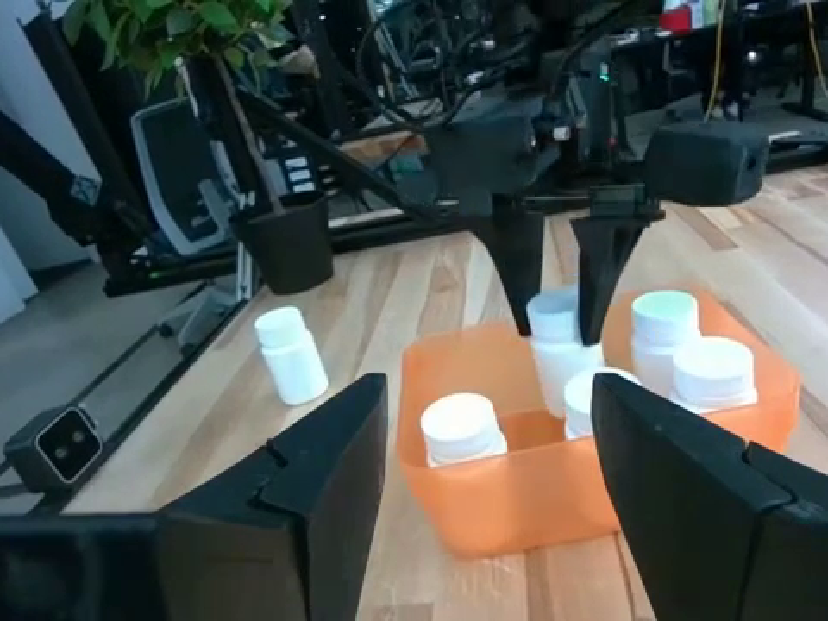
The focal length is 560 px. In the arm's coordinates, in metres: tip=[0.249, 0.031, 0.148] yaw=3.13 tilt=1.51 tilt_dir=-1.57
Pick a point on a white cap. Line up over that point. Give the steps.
White cap: pixel (664, 309)
Spot straight below the gripper: below the picture
Gap right in the picture ≈ 0.080 m
Gap up in the picture ≈ 0.163 m
Picture right, in the arm's axes = (cos(yaw), sin(yaw)) = (cos(3.13), sin(3.13)) = (-1.000, 0.012)
Picture up, in the arm's axes = (-sin(yaw), cos(yaw)) = (-0.012, -1.000)
Move = gap right · picture right + gap up · picture up = 0.080 · (-1.000, 0.012) + 0.163 · (-0.012, -1.000) = (-0.082, -0.162) m
Goal = tip + move = (0.249, 0.031) + (-0.082, -0.162) = (0.167, -0.131) m
Length of the move = √((-0.082)² + (-0.162)²) = 0.182 m
Lined up to begin with (within 0.02 m)? 0.182 ≥ 0.02, so no
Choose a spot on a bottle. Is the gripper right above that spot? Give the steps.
Bottle: pixel (288, 347)
Spot straight below the gripper: below the picture
Gap right in the picture ≈ -0.165 m
Gap up in the picture ≈ 0.286 m
Picture right, in the arm's axes = (cos(yaw), sin(yaw)) = (cos(3.13), sin(3.13)) = (-1.000, 0.012)
Picture up, in the arm's axes = (-sin(yaw), cos(yaw)) = (-0.012, -1.000)
Move = gap right · picture right + gap up · picture up = -0.165 · (-1.000, 0.012) + 0.286 · (-0.012, -1.000) = (0.162, -0.288) m
Goal = tip + move = (0.249, 0.031) + (0.162, -0.288) = (0.411, -0.257) m
Length of the move = √(0.162² + (-0.288)²) = 0.330 m
Lined up (within 0.02 m)? 0.330 ≥ 0.02, so no
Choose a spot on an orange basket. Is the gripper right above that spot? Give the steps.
Orange basket: pixel (514, 501)
Spot straight below the gripper: below the picture
Gap right in the picture ≈ -0.013 m
Gap up in the picture ≈ 0.105 m
Picture right, in the arm's axes = (cos(yaw), sin(yaw)) = (cos(3.13), sin(3.13)) = (-1.000, 0.012)
Picture up, in the arm's axes = (-sin(yaw), cos(yaw)) = (-0.012, -1.000)
Move = gap right · picture right + gap up · picture up = -0.013 · (-1.000, 0.012) + 0.105 · (-0.012, -1.000) = (0.012, -0.105) m
Goal = tip + move = (0.249, 0.031) + (0.012, -0.105) = (0.261, -0.074) m
Length of the move = √(0.012² + (-0.105)²) = 0.106 m
Lined up (within 0.02 m)? 0.106 ≥ 0.02, so no
